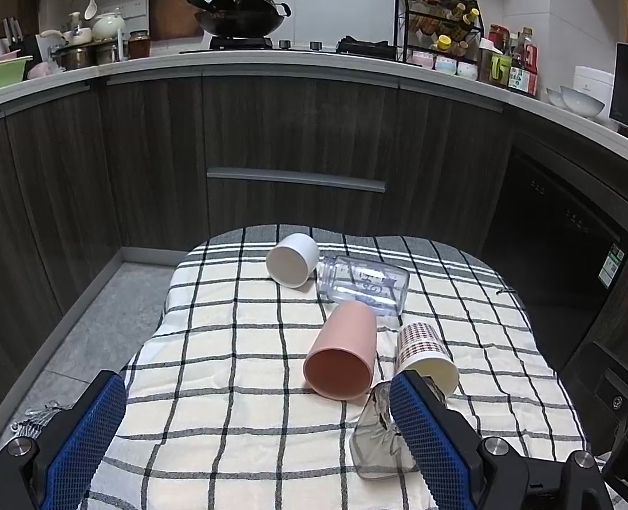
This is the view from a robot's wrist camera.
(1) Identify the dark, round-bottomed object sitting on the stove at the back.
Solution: It is a wok.
(2) When you look at this photo, can you tell me which of the two, the checked paper cup located at (425, 356) or the white cup located at (293, 260), is positioned farther away from the camera that took it?
Solution: white cup
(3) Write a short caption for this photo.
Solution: Cups lying on a kitchen table
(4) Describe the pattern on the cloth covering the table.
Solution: Dark grid lines on white
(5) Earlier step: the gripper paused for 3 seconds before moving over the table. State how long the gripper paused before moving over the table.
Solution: 3 seconds
(6) How far is the checked cloth located at (251, 462) from me, looking through this camera, in cm? Number only.
Solution: 28.0
